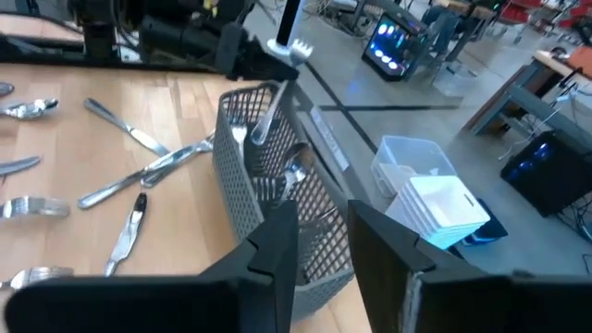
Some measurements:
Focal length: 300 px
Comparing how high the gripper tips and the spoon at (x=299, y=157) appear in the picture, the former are lower.
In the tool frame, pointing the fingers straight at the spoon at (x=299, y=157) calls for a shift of 0.6cm left and 6.9cm down.
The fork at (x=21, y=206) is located 43.3cm from the end effector's fingertips.
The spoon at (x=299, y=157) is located 27.4cm from the end effector's fingertips.
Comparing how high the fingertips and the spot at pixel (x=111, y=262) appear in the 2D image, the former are higher.
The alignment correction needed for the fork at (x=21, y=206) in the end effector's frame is 34.8cm left and 12.1cm down.
